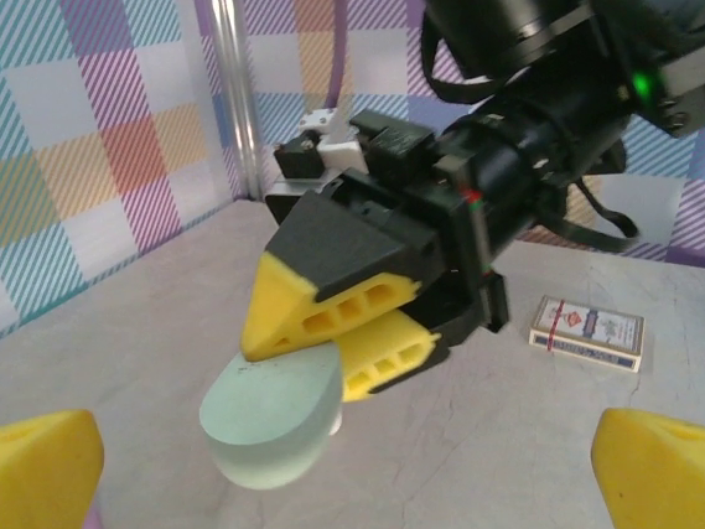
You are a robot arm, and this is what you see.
Query: the depth at the plaid wall near (65, 104)? Reply in plain English.
Result: The distance from the camera to the plaid wall near (65, 104) comes out to 22.1 inches.
Query: The table near (138, 353) nearer to the lens than the green case near (268, 432)?
Result: No
Query: From this vantage point, how far off is the spot at (524, 17)? Reply in plain English.
Result: The distance from the camera to the spot at (524, 17) is 7.5 inches.
Query: Work out which of the card box near (585, 330) and the spot at (350, 218) is closer to the camera. Reply in plain English.
Result: Between the spot at (350, 218) and the card box near (585, 330), the nearer to the camera turns out to be the spot at (350, 218).
Query: I need to know which is nearer the camera, the spot at (512, 289) or the spot at (693, 522). Reply in plain English.
Result: Of the spot at (693, 522) and the spot at (512, 289), the one nearer the lens is the spot at (693, 522).
